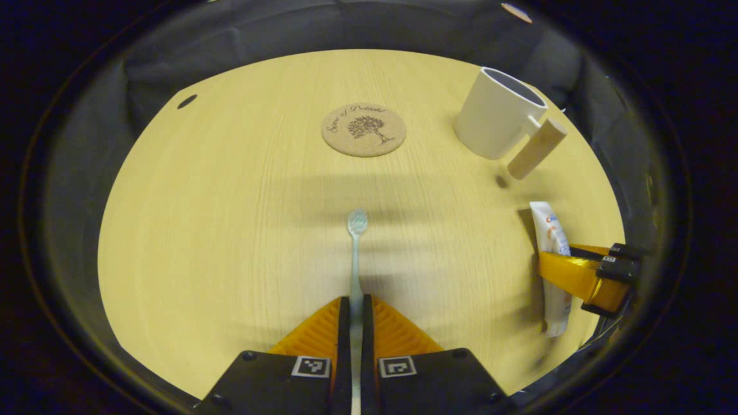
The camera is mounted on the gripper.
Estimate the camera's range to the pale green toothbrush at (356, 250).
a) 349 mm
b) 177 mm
b
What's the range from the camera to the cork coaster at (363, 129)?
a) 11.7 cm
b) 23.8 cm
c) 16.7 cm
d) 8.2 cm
b
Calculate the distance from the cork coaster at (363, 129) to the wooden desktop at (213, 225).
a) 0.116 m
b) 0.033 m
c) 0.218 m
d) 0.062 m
c
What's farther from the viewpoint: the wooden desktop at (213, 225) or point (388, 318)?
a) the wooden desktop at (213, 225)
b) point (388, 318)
a
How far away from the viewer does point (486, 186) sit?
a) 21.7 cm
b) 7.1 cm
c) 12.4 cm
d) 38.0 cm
a
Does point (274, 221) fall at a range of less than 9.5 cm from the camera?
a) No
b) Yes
a
